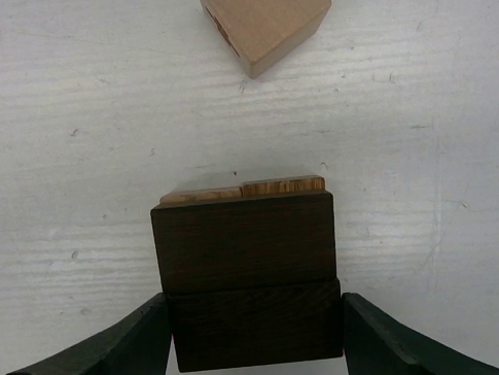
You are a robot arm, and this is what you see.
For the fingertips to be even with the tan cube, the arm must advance 4 centimeters.
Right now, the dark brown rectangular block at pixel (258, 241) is 3 centimeters from the gripper tips.
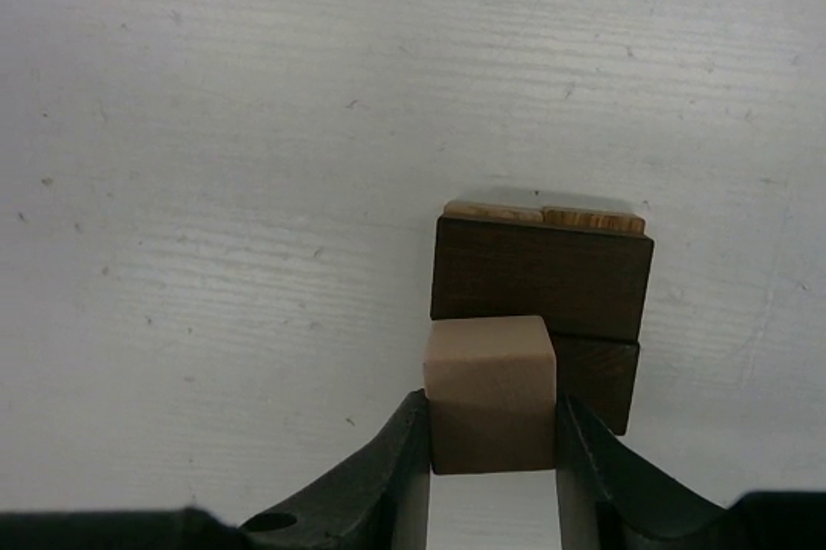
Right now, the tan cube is 1 centimeter from the gripper tips.
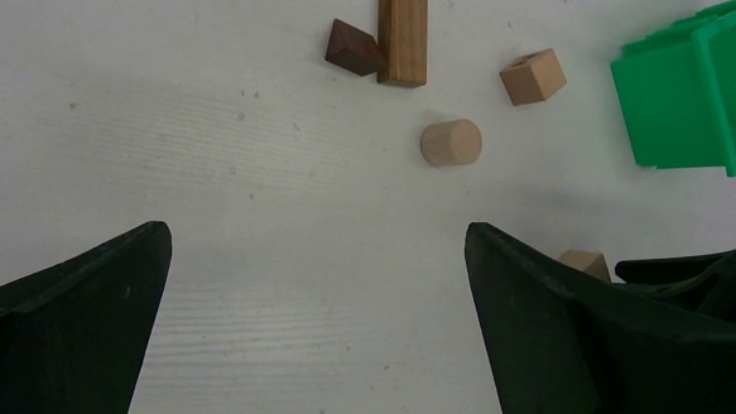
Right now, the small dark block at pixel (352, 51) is 17 centimeters from the gripper tips.
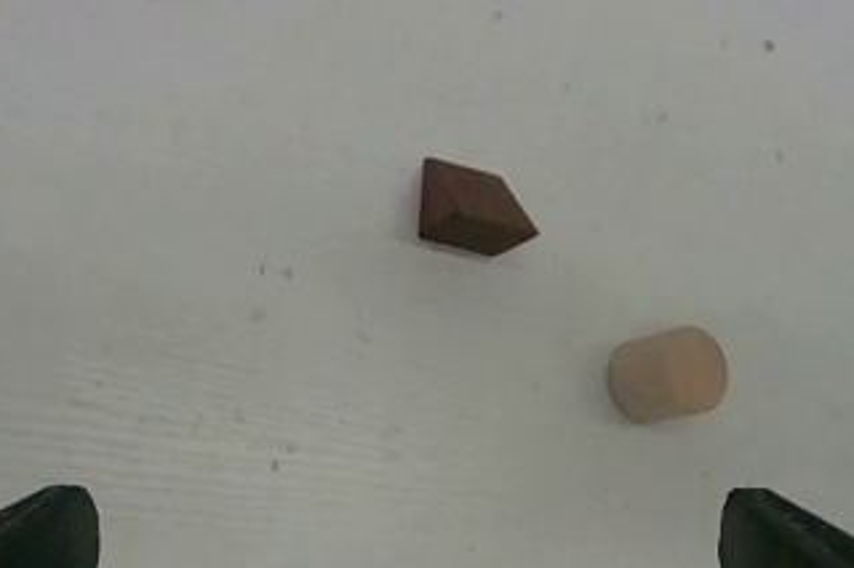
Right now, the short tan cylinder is 21 centimeters from the gripper tips.
